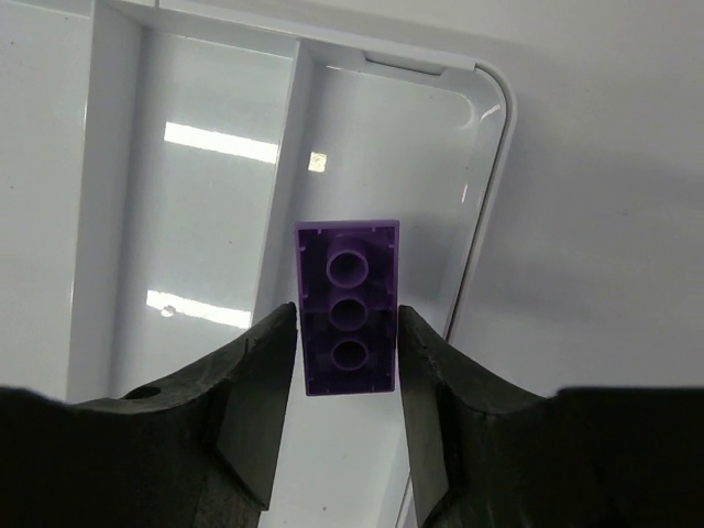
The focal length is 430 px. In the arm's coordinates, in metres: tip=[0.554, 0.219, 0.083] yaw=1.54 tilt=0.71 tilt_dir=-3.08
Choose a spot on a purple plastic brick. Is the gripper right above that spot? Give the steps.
Purple plastic brick: at (348, 259)
Where the gripper would land: (345, 315)
Error right in the image ≈ 0.001 m
Error up in the image ≈ 0.020 m
Image right, in the arm's axes = (cos(yaw), sin(yaw)) = (cos(1.54), sin(1.54)) = (0.031, 1.000)
Image up, in the arm's axes = (-sin(yaw), cos(yaw)) = (-1.000, 0.031)
Move = error right × image right + error up × image up = 0.001 × (0.031, 1.000) + 0.020 × (-1.000, 0.031) = (-0.020, 0.002) m
Target = tip + move = (0.554, 0.219) + (-0.020, 0.002) = (0.534, 0.221) m
Length of the move = √((-0.020)² + 0.002²) = 0.02010 m
Lined up (within 0.02 m)? 0.02010 ≥ 0.02, so no
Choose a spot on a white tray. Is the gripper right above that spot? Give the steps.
White tray: at (150, 248)
Where the gripper would land: (345, 315)
Error right in the image ≈ -0.104 m
Error up in the image ≈ 0.015 m
Image right, in the arm's axes = (cos(yaw), sin(yaw)) = (cos(1.54), sin(1.54)) = (0.031, 1.000)
Image up, in the arm's axes = (-sin(yaw), cos(yaw)) = (-1.000, 0.031)
Move = error right × image right + error up × image up = -0.104 × (0.031, 1.000) + 0.015 × (-1.000, 0.031) = (-0.018, -0.104) m
Target = tip + move = (0.554, 0.219) + (-0.018, -0.104) = (0.536, 0.115) m
Length of the move = √((-0.018)² + (-0.104)²) = 0.106 m
Lined up (within 0.02 m)? 0.106 ≥ 0.02, so no
